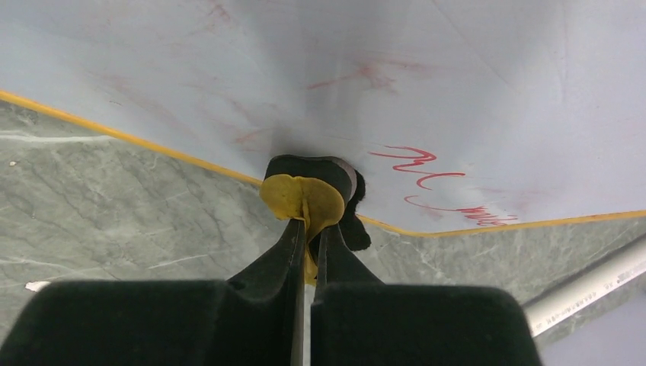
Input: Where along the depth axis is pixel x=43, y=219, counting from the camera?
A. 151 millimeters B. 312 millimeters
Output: A. 151 millimeters
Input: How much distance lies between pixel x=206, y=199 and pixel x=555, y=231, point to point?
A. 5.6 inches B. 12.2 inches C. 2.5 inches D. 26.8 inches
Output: B. 12.2 inches
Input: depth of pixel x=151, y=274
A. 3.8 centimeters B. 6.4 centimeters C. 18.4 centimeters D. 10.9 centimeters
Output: C. 18.4 centimeters
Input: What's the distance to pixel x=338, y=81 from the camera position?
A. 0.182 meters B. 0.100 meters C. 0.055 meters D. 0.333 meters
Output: B. 0.100 meters
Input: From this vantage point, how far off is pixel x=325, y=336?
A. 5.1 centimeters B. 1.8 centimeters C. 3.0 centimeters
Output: C. 3.0 centimeters
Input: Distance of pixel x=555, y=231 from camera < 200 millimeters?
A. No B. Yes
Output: A. No
